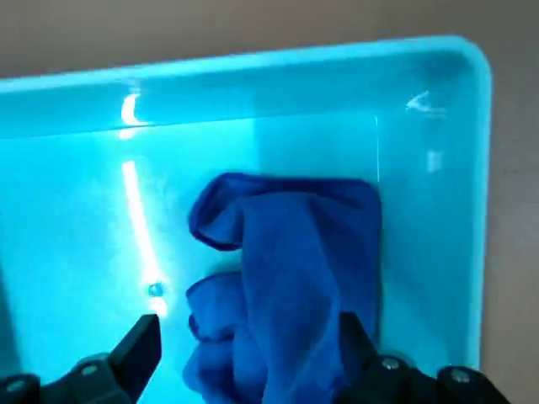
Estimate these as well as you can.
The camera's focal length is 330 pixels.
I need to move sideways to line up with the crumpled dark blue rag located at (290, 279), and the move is 1.9 cm right.
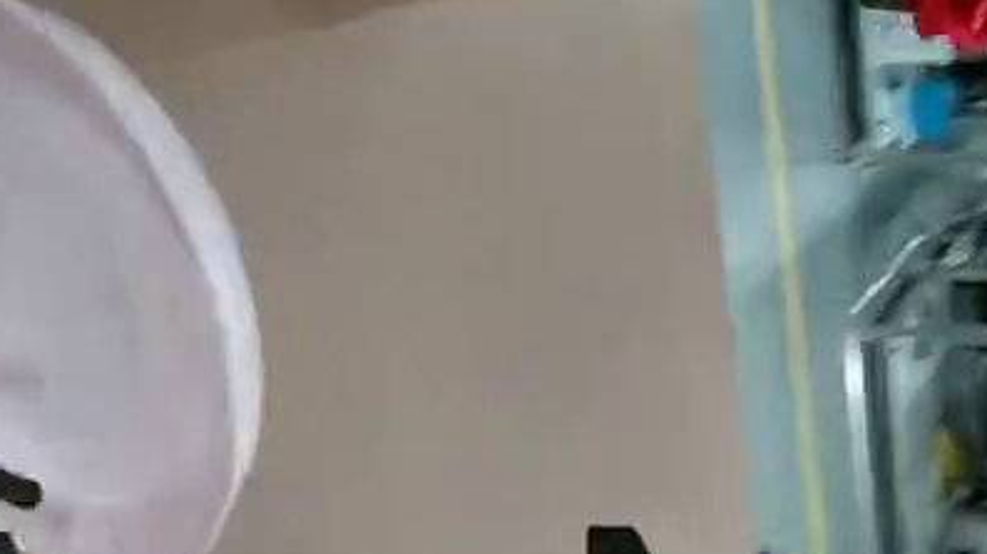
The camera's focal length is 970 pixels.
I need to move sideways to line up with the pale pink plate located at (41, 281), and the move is 9.1 cm left.
